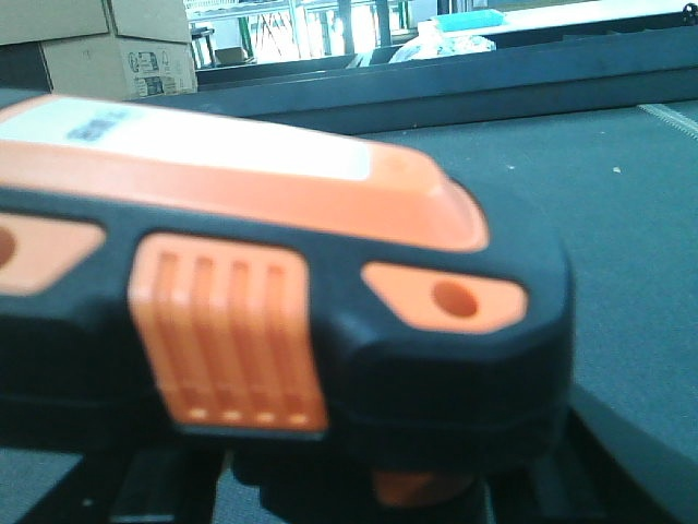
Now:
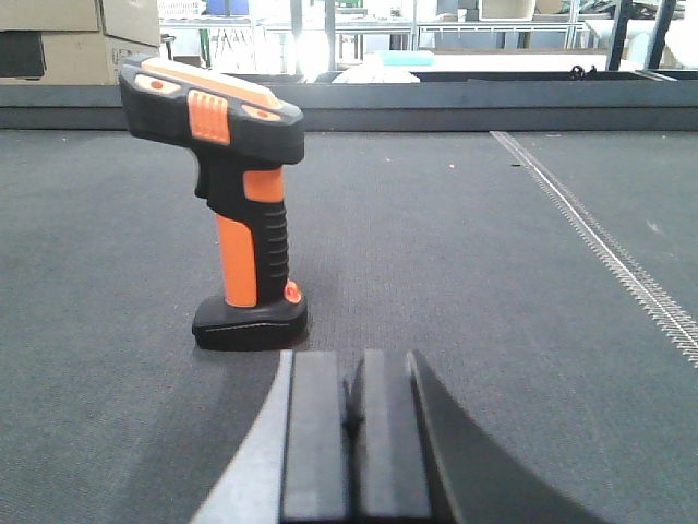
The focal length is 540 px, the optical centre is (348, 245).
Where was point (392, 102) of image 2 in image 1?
[497, 80]
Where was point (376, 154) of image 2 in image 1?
[491, 159]
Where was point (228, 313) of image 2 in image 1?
out of view
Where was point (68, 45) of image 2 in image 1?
[74, 55]
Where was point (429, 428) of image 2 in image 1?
on the gripper
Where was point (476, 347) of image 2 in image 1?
out of view
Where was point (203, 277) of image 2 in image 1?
hidden
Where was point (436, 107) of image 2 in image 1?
[561, 80]
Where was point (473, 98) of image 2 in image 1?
[614, 62]
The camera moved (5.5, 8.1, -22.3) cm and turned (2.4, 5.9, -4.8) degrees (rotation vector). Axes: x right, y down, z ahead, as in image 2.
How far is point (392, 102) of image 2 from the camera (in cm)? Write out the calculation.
Same point in image 1: (497, 80)
Lens distortion: small
With the camera's turn undone = (497, 80) rotated by (-2.4, -5.9, 4.8) degrees = (449, 118)
Parallax in x = 449 − 392 = 57 px
Pixels from centre = 449 − 348 = 101 px
Depth = (focal length × move right − pixels from centre × move ahead) ÷ parallax = (540 × 5.5 − 101 × (-22.3)) ÷ 57 = (2970 − (-2252.3)) ÷ 57 = 5222.3 ÷ 57 = 91.6 cm
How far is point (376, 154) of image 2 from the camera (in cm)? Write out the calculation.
Same point in image 1: (491, 159)
Lens distortion: small
With the camera's turn undone = (491, 159) rotated by (-2.4, -5.9, 4.8) degrees = (438, 193)
Parallax in x = 438 − 376 = 62 px
Pixels from centre = 438 − 348 = 90 px
Depth = (focal length × move right − pixels from centre × move ahead) ÷ parallax = (540 × 5.5 − 90 × (-22.3)) ÷ 62 = (2970 − (-2007)) ÷ 62 = 4977 ÷ 62 = 80.3 cm
